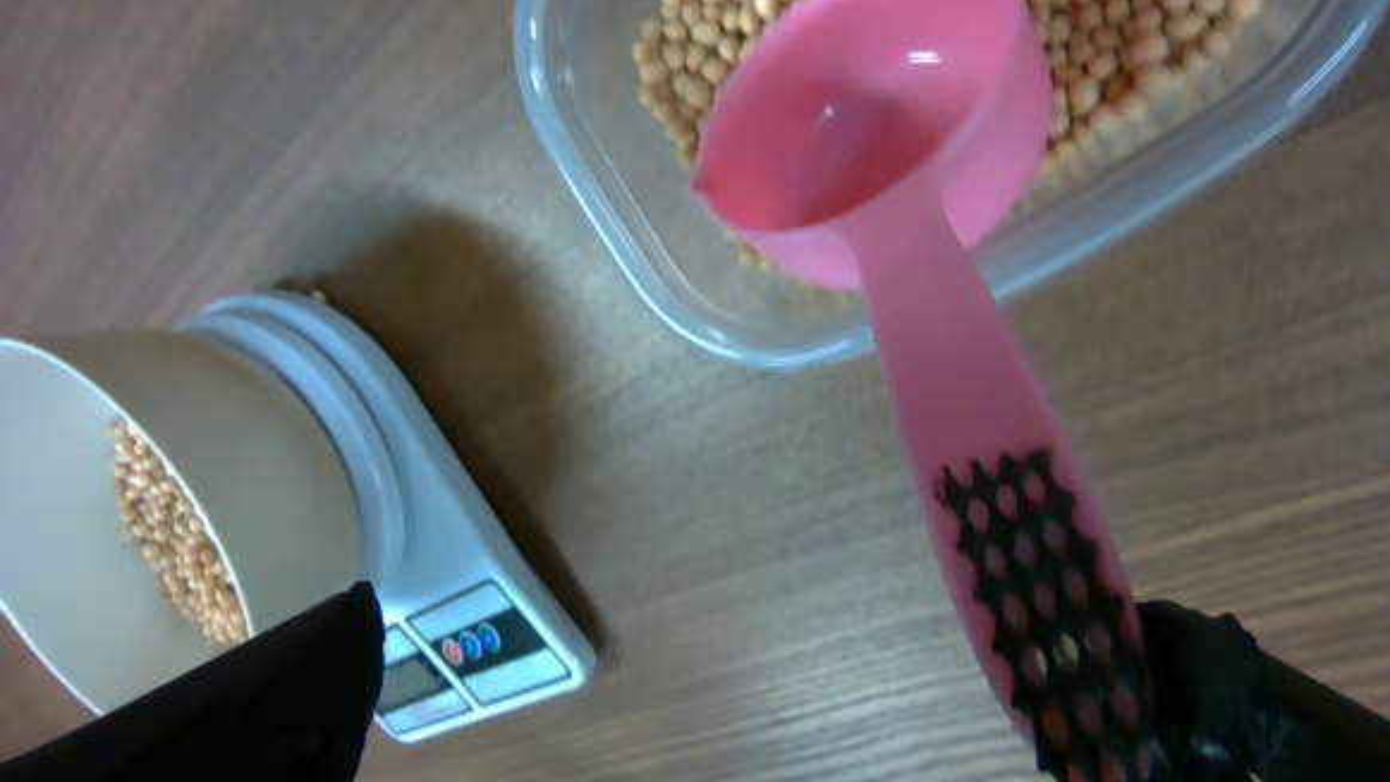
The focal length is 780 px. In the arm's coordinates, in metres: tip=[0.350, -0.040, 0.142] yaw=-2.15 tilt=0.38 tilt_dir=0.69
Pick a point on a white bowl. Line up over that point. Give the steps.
White bowl: at (230, 431)
Spot straight below the gripper: (946, 318)
Offset right in the picture ≈ -0.218 m
Offset up in the picture ≈ -0.042 m
Picture right, in the arm's axes = (cos(yaw), sin(yaw)) = (cos(-2.15), sin(-2.15)) = (-0.547, -0.837)
Picture up, in the arm's axes = (-sin(yaw), cos(yaw)) = (0.837, -0.547)
Move = offset right * picture right + offset up * picture up = -0.218 * (-0.547, -0.837) + (-0.042) * (0.837, -0.547) = (0.084, 0.205) m
Target = tip + move = (0.350, -0.040) + (0.084, 0.205) = (0.434, 0.165) m
Length of the move = sqrt(0.084^2 + 0.205^2) = 0.222 m
Lined up already (within 0.02 m)? 0.222 >= 0.02, so no
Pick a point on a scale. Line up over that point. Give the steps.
Scale: at (486, 649)
Spot straight below the gripper: (946, 318)
Offset right in the picture ≈ -0.182 m
Offset up in the picture ≈ -0.166 m
Picture right, in the arm's axes = (cos(yaw), sin(yaw)) = (cos(-2.15), sin(-2.15)) = (-0.547, -0.837)
Picture up, in the arm's axes = (-sin(yaw), cos(yaw)) = (0.837, -0.547)
Move = offset right * picture right + offset up * picture up = -0.182 * (-0.547, -0.837) + (-0.166) * (0.837, -0.547) = (-0.039, 0.243) m
Target = tip + move = (0.350, -0.040) + (-0.039, 0.243) = (0.311, 0.203) m
Length of the move = sqrt((-0.039)^2 + 0.243^2) = 0.246 m
Lined up already (within 0.02 m)? 0.246 >= 0.02, so no
